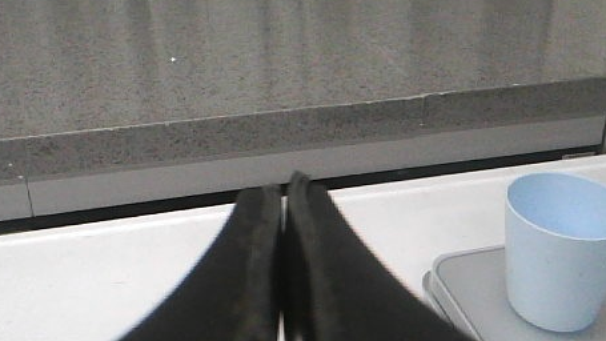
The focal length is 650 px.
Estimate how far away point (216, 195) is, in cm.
63.6
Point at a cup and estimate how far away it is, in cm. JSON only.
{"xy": [569, 224], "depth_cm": 44.7}
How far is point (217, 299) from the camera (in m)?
0.080
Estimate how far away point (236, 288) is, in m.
0.083
